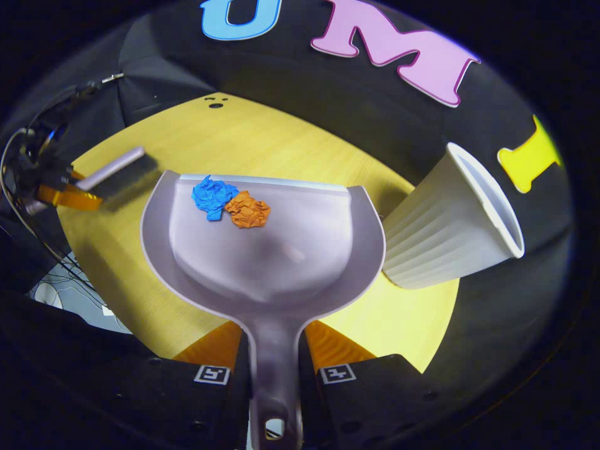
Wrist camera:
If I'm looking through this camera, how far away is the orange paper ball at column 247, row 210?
19.1 centimetres
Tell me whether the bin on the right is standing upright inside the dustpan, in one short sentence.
No, the bin is not inside the dustpan.
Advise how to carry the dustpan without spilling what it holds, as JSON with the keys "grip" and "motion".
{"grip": "hold it firmly by the handle", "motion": "keep it level and move slowly"}
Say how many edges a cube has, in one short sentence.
A cube has twelve edges.
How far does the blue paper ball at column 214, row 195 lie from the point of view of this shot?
18.5 centimetres
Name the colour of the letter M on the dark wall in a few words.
Pink
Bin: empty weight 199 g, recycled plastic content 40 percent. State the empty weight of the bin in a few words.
199 g
